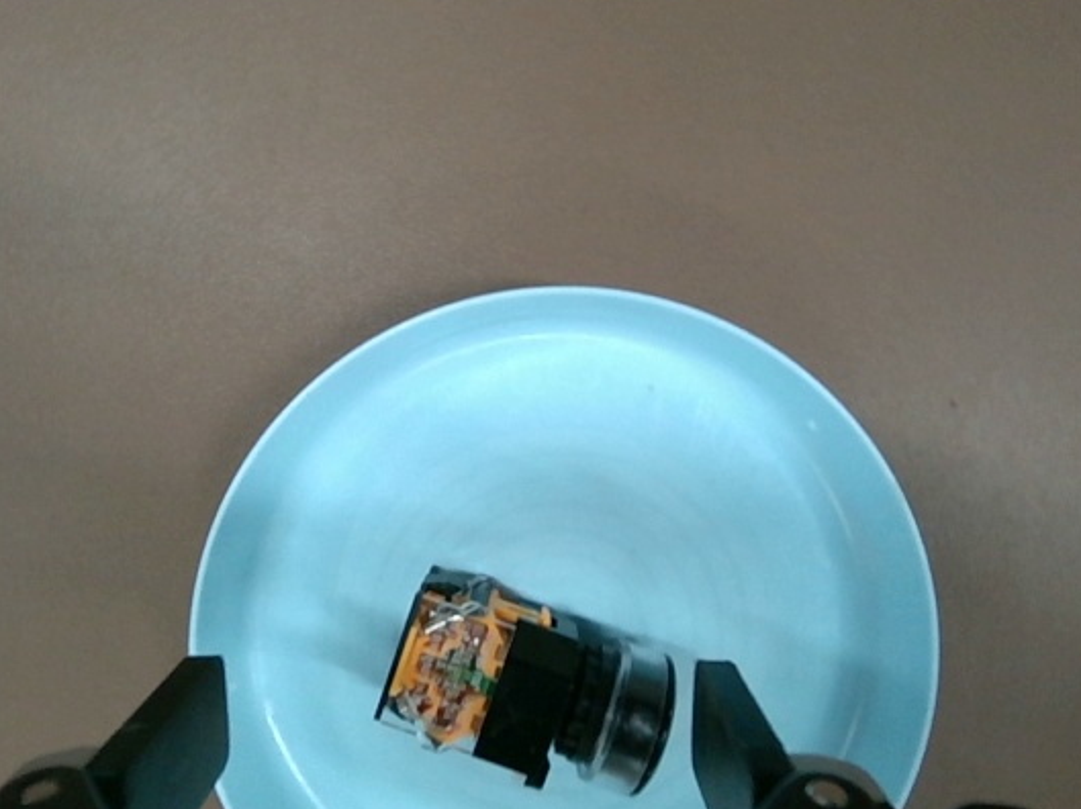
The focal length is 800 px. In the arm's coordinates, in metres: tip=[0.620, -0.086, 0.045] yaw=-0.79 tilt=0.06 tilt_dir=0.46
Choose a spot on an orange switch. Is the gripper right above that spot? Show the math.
Orange switch: at (524, 687)
Going straight down, the gripper lands at: (463, 665)
Offset right in the picture ~ 0.014 m
Offset up in the picture ~ -0.006 m
Picture right, in the arm's axes = (cos(yaw), sin(yaw)) = (cos(-0.79), sin(-0.79)) = (0.704, -0.710)
Picture up, in the arm's axes = (-sin(yaw), cos(yaw)) = (0.710, 0.704)
Move = offset right * picture right + offset up * picture up = 0.014 * (0.704, -0.710) + (-0.006) * (0.710, 0.704) = (0.006, -0.014) m
New position = tip + move = (0.620, -0.086) + (0.006, -0.014) = (0.626, -0.100) m
Length of the move = sqrt(0.006**2 + (-0.014)**2) = 0.015 m
Lined up (within 0.02 m)? 0.015 < 0.02, so yes
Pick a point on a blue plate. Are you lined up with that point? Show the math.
Blue plate: at (567, 415)
Going straight down, the gripper lands at: (463, 665)
Offset right in the picture ~ 0.027 m
Offset up in the picture ~ 0.057 m
Picture right, in the arm's axes = (cos(yaw), sin(yaw)) = (cos(-0.79), sin(-0.79)) = (0.704, -0.710)
Picture up, in the arm's axes = (-sin(yaw), cos(yaw)) = (0.710, 0.704)
Move = offset right * picture right + offset up * picture up = 0.027 * (0.704, -0.710) + 0.057 * (0.710, 0.704) = (0.059, 0.021) m
New position = tip + move = (0.620, -0.086) + (0.059, 0.021) = (0.679, -0.065) m
Length of the move = sqrt(0.059**2 + 0.021**2) = 0.063 m
Lined up (within 0.02 m)? 0.063 >= 0.02, so no
